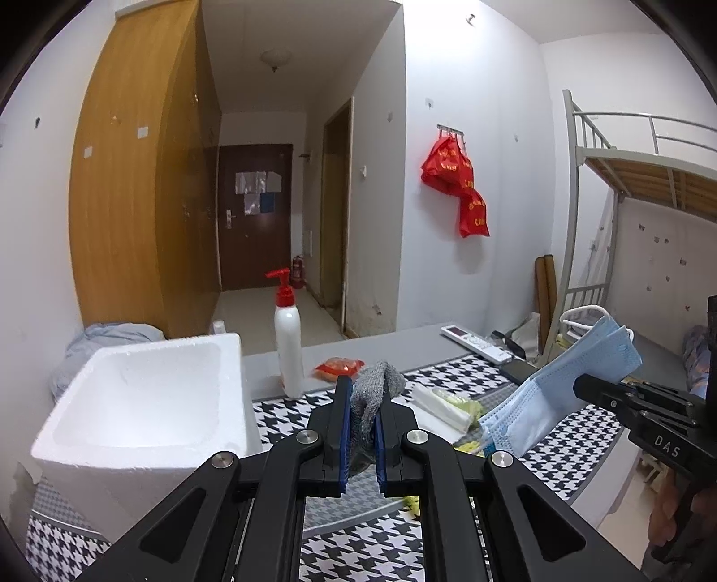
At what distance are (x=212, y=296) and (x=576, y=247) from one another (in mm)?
3643

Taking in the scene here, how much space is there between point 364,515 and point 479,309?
181.3cm

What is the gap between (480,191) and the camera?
152.2 centimetres

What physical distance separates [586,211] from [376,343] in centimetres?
224.3

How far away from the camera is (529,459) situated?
281 millimetres

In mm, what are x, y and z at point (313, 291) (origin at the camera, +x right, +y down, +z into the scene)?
(-589, -247, 3385)

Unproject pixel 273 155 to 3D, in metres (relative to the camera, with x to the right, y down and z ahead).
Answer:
(-1.200, -2.161, 3.234)

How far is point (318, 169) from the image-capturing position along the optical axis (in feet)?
8.933

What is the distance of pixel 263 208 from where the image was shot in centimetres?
344.7

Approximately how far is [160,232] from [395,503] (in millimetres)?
1505

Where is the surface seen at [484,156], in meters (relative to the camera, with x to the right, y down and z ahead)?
(0.799, -1.004, 1.450)

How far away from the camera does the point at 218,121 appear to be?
8.371 ft

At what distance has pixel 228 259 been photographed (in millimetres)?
3483

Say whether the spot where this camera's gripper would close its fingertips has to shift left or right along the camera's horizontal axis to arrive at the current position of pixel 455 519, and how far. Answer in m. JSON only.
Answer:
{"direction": "right", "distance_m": 0.020}

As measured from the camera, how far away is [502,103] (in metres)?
1.366

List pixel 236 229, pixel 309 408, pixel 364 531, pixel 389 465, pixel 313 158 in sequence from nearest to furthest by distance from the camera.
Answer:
1. pixel 389 465
2. pixel 364 531
3. pixel 309 408
4. pixel 313 158
5. pixel 236 229

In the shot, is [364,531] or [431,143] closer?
[364,531]

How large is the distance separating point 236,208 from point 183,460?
12.684 ft

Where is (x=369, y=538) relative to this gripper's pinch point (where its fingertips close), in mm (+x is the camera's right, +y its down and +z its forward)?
(9, 187, 71)

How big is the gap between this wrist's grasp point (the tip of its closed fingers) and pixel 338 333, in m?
2.335

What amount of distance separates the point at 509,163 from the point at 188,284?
247.3 cm

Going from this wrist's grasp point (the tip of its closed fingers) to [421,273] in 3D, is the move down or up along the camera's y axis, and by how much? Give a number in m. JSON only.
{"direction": "up", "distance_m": 0.253}

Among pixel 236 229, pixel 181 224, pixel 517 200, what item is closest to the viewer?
pixel 181 224

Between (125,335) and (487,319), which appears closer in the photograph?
(125,335)

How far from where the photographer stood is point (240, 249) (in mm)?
3506

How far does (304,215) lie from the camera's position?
11.530 feet

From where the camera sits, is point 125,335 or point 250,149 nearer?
point 125,335
